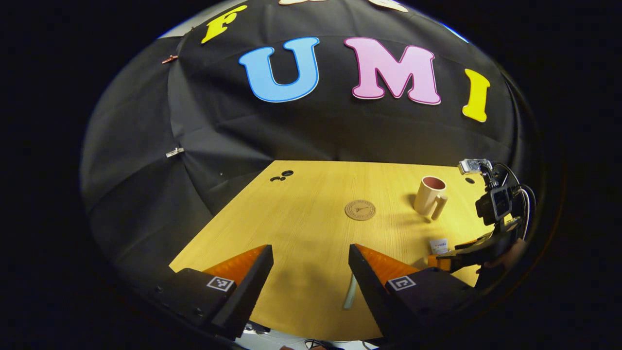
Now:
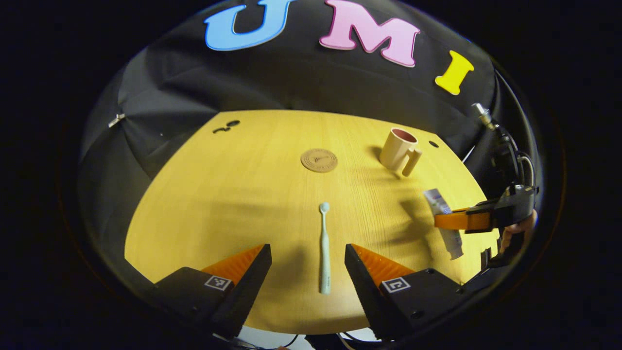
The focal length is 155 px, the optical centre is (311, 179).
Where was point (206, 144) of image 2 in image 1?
[264, 191]
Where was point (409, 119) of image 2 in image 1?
[445, 159]
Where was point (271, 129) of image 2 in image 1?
[320, 180]
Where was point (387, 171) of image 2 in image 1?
[419, 217]
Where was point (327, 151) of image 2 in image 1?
[368, 202]
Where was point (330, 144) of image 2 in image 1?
[371, 195]
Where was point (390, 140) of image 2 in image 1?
[422, 188]
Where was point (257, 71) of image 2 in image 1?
[304, 126]
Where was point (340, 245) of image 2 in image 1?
hidden
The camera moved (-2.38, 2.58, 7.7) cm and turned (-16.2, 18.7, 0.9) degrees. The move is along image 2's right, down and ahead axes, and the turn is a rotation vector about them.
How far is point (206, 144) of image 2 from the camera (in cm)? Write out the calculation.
Match in image 1: (264, 191)
Lens distortion: too large to triangulate
Depth ≈ 38.8 cm
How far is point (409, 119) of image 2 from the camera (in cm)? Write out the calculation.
Match in image 1: (445, 159)
Lens distortion: too large to triangulate
Depth ≈ 53.3 cm
